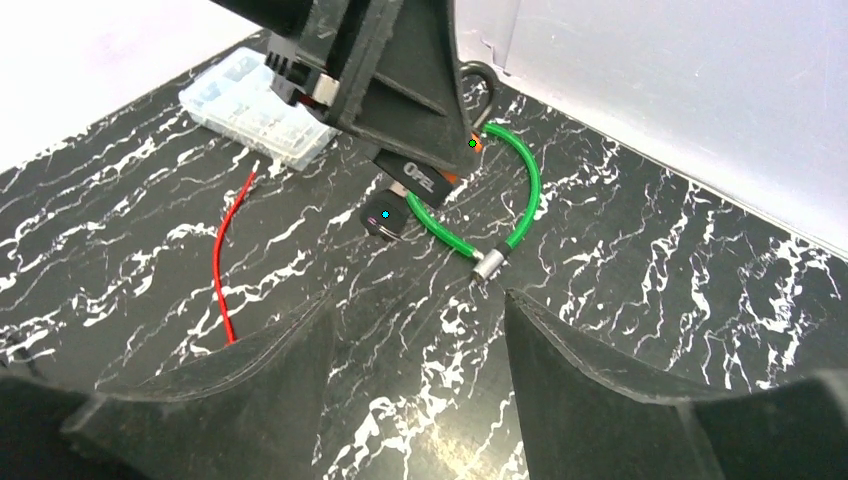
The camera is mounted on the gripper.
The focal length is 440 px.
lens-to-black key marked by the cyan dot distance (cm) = 22.3
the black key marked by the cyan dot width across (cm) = 2.4
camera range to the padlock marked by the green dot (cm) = 21.0
